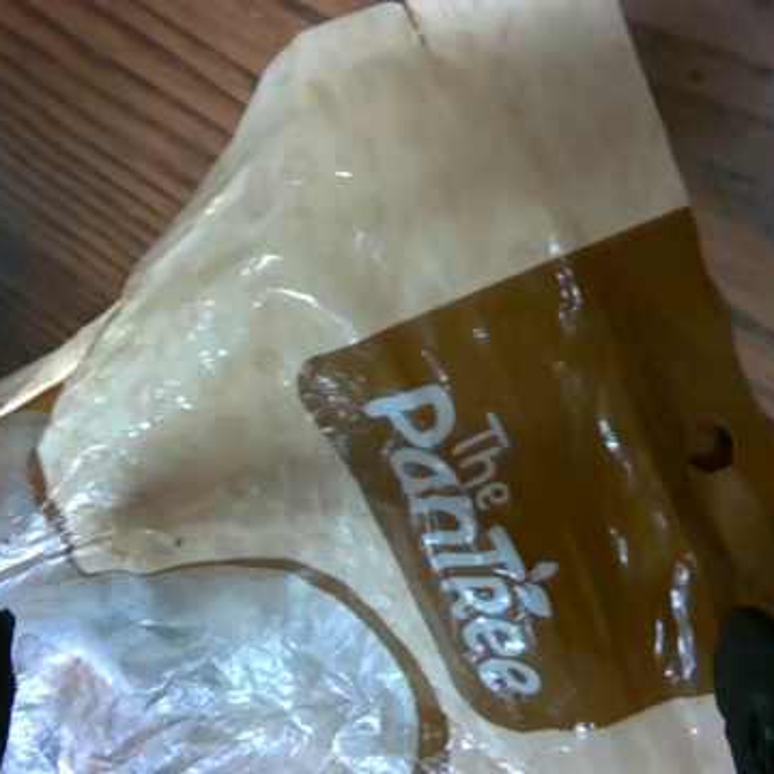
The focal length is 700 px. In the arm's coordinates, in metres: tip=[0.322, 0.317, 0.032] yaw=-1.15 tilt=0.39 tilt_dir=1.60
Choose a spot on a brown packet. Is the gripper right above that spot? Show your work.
Brown packet: pixel (398, 396)
Where the gripper would land: (418, 577)
Error right in the image: about -0.002 m
Error up in the image: about 0.032 m
Image right, in the arm's axes = (cos(yaw), sin(yaw)) = (cos(-1.15), sin(-1.15)) = (0.408, -0.913)
Image up, in the arm's axes = (-sin(yaw), cos(yaw)) = (0.913, 0.408)
Move = error right * image right + error up * image up = -0.002 * (0.408, -0.913) + 0.032 * (0.913, 0.408) = (0.028, 0.015) m
Goal = tip + move = (0.322, 0.317) + (0.028, 0.015) = (0.350, 0.332) m
Length of the move = sqrt(0.028^2 + 0.015^2) = 0.032 m
Lined up (within 0.02 m)? 0.032 >= 0.02, so no
